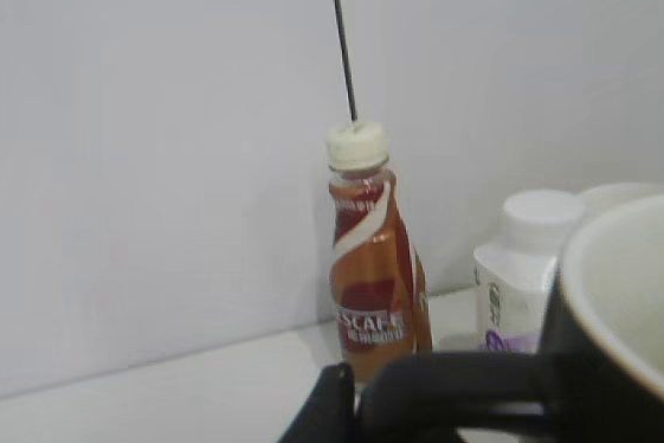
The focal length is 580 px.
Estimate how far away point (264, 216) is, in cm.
39.0
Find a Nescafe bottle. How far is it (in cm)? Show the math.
Position in the image: (376, 280)
Edge pixels: (334, 256), (410, 243)
Span in the image = √((410 − 334)² + (256 − 243)²) = 77 px
Actual span ≈ 4.3 cm
Distance from the camera = focal length × actual span / span in the image = 580 × 4.3 / 77 = 32.4 cm
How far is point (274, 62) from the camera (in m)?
0.353
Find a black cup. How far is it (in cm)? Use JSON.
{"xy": [624, 392], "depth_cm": 7.0}
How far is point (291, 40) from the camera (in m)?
0.351
